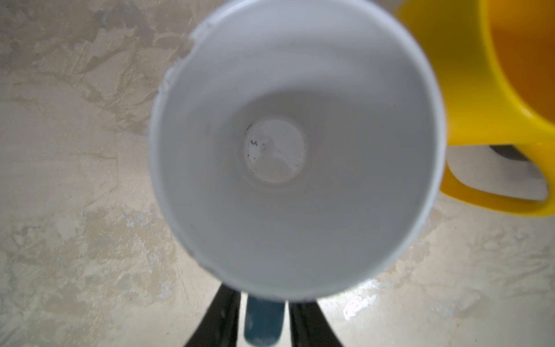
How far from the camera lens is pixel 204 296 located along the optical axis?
16.2 cm

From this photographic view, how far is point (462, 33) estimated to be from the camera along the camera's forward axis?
57mm

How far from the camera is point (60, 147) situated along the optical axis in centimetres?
15.0

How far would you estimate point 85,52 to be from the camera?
145 millimetres

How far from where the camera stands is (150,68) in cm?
14.7

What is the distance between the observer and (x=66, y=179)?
152mm

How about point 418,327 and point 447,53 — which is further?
point 418,327

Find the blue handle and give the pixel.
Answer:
(264,321)

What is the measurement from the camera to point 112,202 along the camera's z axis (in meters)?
0.15

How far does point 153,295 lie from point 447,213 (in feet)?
0.83

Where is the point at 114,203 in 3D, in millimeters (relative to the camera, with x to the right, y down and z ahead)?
(-122, 26, 155)

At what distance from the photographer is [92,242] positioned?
6.17 inches

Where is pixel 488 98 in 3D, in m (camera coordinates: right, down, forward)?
(0.066, -0.020, 0.058)

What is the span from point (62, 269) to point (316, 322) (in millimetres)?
208

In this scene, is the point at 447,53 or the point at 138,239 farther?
the point at 138,239

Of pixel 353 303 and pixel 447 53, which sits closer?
pixel 447 53

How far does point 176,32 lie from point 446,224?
0.849ft

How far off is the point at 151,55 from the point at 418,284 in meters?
0.28
